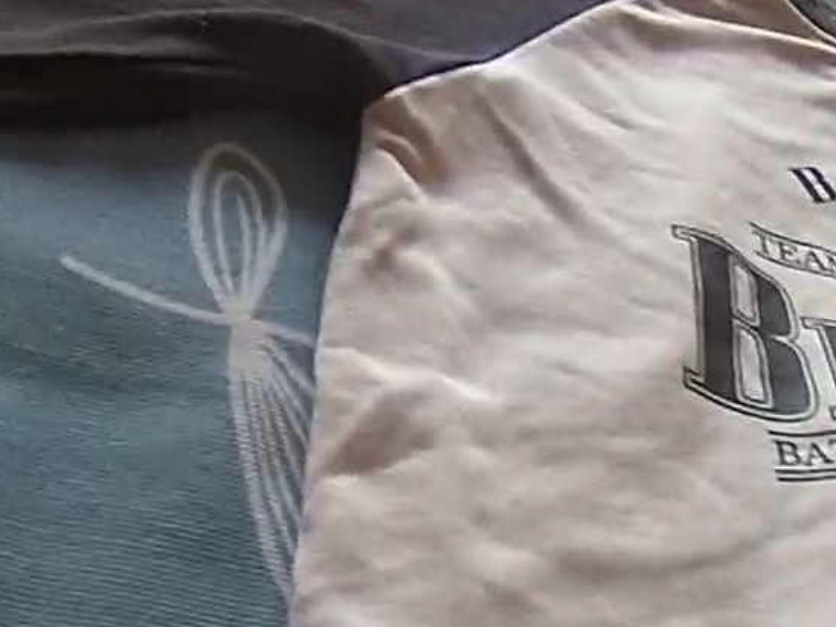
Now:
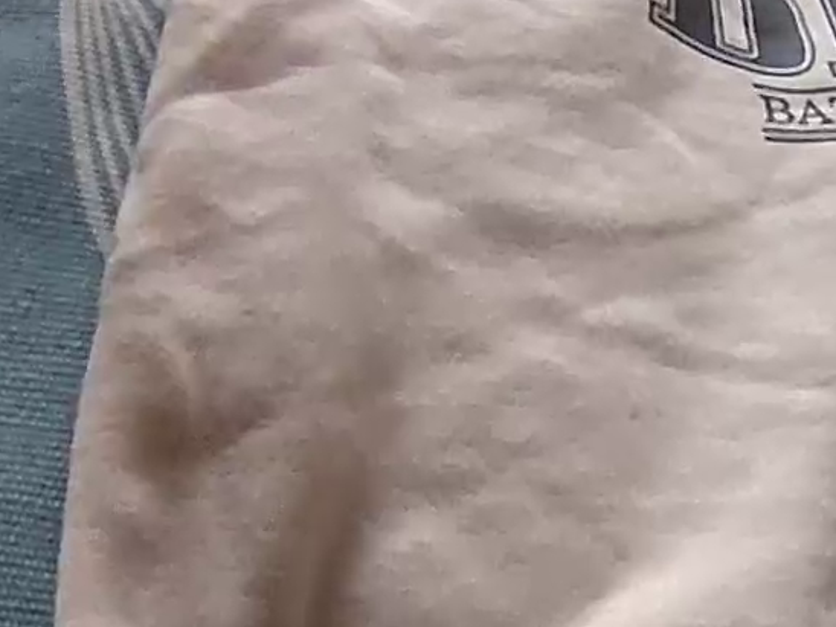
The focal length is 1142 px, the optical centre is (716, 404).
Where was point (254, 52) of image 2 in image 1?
[382, 439]
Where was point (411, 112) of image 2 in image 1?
[502, 481]
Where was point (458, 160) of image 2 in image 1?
[541, 518]
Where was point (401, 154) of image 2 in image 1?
[498, 517]
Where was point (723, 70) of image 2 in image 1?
[745, 422]
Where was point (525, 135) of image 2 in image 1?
[591, 493]
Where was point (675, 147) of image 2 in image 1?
[708, 493]
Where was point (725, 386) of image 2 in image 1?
out of view
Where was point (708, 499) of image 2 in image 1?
out of view
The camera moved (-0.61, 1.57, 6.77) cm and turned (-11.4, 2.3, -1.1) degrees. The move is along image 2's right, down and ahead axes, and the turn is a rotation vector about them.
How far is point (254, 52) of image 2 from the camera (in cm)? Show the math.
Same point in image 1: (382, 439)
Lens distortion: too large to triangulate
Estimated depth: about 17.2 cm
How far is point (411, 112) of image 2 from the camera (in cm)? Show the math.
Same point in image 1: (502, 481)
Lens distortion: too large to triangulate
Estimated depth: about 19.3 cm
